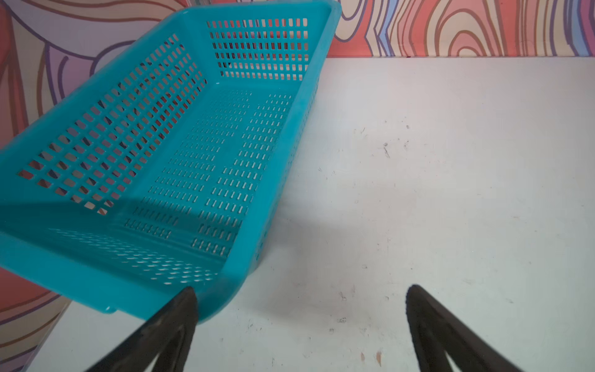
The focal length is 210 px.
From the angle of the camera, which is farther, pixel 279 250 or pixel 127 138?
pixel 127 138

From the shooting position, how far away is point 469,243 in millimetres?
196

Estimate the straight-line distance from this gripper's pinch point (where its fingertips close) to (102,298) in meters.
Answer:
0.103

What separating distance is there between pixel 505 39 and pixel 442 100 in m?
0.182

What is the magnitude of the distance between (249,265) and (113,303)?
0.231 ft

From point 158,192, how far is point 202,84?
0.608 ft

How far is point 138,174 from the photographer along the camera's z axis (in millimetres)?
265

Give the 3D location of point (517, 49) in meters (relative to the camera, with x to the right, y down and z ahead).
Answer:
(0.369, -0.210, 0.350)

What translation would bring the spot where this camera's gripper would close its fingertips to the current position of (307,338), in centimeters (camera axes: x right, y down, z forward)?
(0.8, 7.0, 7.9)

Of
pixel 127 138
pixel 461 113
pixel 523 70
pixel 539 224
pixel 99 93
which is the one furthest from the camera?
pixel 523 70

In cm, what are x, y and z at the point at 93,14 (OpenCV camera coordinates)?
(-24.3, -18.6, 24.6)

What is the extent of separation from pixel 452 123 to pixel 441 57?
0.187 m

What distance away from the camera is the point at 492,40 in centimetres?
34.9

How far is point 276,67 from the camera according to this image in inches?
13.17

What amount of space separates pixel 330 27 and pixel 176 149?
0.803ft

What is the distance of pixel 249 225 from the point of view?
0.413 ft

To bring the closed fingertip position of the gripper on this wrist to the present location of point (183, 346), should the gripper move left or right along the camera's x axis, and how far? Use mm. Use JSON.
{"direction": "left", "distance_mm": 46}

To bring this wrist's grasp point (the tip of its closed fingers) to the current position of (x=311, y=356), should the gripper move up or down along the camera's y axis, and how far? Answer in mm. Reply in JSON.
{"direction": "down", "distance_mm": 79}

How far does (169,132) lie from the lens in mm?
298

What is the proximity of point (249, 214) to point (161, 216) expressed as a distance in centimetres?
16.9

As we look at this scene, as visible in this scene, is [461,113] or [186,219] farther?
[461,113]

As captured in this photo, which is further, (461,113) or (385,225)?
(461,113)

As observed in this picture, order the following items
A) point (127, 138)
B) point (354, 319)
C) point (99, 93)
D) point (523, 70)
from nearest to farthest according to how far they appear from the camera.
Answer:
point (354, 319)
point (99, 93)
point (127, 138)
point (523, 70)

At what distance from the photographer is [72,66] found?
234 millimetres

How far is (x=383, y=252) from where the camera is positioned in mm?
201

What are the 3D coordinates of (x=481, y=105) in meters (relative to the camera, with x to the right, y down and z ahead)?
(0.252, -0.100, 0.286)

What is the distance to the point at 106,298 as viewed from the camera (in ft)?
0.357
